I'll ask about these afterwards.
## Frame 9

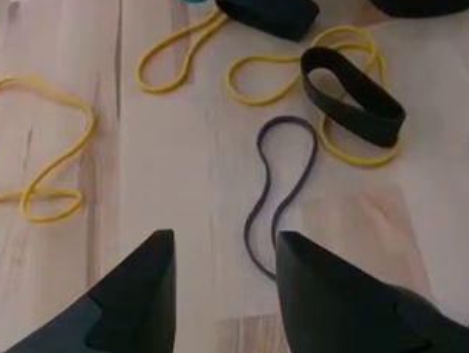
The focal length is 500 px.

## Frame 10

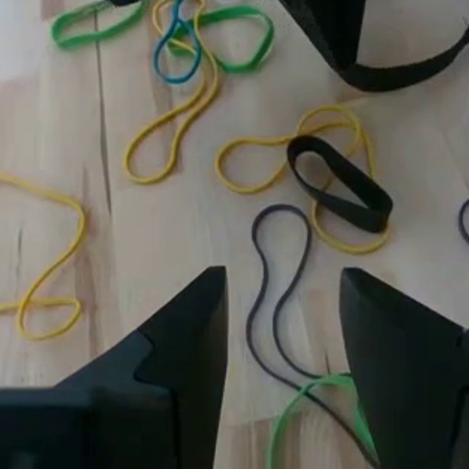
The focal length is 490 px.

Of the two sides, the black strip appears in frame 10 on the right.
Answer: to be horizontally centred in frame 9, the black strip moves left.
